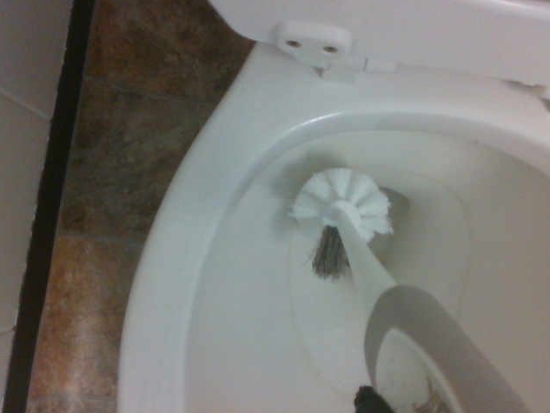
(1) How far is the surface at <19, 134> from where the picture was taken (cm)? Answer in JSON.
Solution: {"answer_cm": 70.8}
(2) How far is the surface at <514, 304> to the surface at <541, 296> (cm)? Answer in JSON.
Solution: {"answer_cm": 2.7}
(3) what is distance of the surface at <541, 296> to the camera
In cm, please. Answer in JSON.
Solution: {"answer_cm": 41.4}
